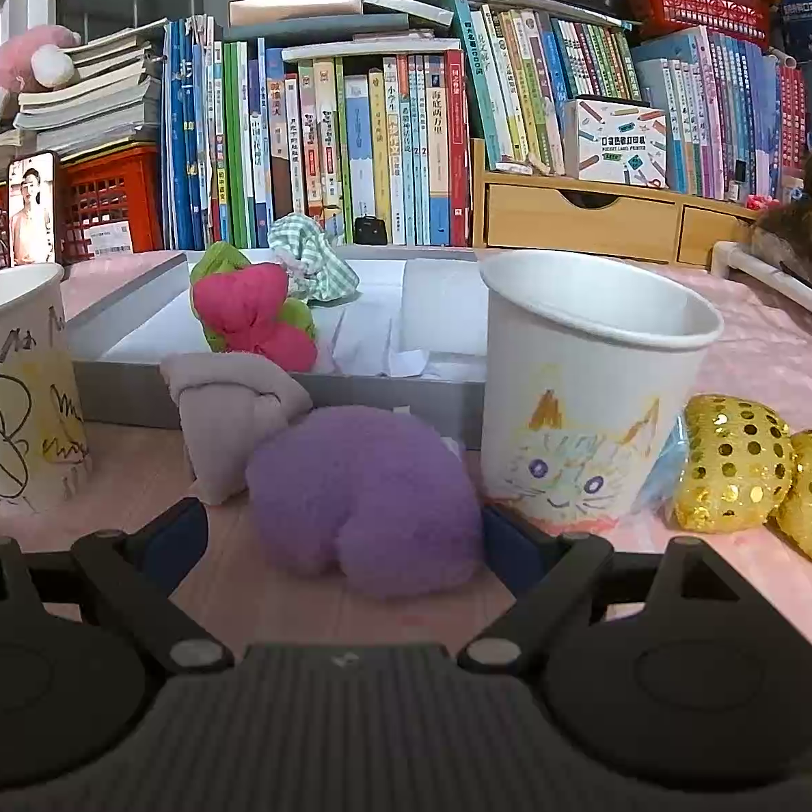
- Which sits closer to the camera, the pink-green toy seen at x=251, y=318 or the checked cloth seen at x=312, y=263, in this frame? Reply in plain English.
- Of the pink-green toy seen at x=251, y=318 and the checked cloth seen at x=312, y=263, the one in front from the camera's view is the pink-green toy.
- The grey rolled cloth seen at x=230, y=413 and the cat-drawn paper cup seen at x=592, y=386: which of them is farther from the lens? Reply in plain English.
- Comparing how far the grey rolled cloth seen at x=230, y=413 and the cat-drawn paper cup seen at x=592, y=386 are from the camera, the farther is the grey rolled cloth.
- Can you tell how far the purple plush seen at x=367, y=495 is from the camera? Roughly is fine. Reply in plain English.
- The purple plush seen at x=367, y=495 appears at a camera distance of 15 cm.
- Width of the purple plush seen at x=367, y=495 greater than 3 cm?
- yes
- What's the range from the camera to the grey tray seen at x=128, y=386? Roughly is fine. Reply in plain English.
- The distance from the camera to the grey tray seen at x=128, y=386 is 22 cm.
